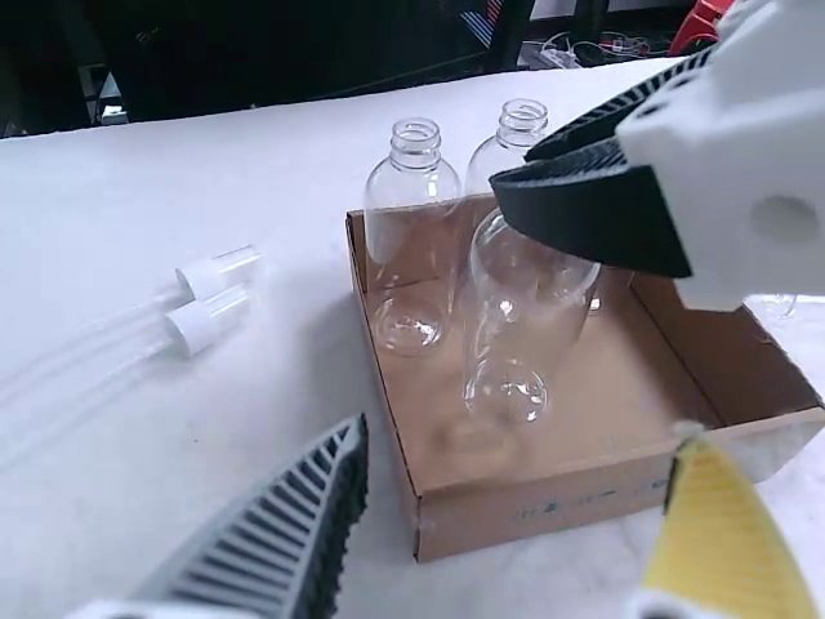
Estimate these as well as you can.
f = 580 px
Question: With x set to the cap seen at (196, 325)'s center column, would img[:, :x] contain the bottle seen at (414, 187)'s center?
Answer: No.

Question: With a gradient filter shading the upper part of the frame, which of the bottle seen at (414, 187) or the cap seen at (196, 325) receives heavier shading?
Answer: The bottle.

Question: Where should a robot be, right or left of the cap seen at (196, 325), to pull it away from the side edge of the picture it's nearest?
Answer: Right.

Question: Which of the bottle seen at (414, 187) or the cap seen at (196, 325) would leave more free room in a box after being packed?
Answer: The cap.

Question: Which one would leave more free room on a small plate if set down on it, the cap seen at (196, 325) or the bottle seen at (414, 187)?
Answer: The cap.

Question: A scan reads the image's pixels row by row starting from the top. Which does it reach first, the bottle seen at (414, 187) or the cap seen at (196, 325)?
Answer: The bottle.

